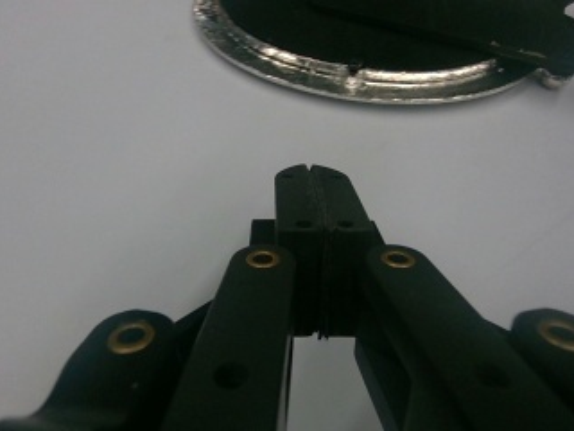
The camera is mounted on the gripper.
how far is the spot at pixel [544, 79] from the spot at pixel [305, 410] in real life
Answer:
That's roughly 17.7 centimeters.
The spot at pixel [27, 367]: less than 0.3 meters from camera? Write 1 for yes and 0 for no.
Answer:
1
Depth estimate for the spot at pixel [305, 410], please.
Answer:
11.0 centimeters, roughly.
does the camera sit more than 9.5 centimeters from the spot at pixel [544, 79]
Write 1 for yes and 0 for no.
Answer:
1
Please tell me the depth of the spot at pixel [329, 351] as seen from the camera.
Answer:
It's roughly 11.7 centimeters from the lens.
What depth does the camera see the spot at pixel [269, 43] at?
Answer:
Somewhere near 18.3 centimeters.
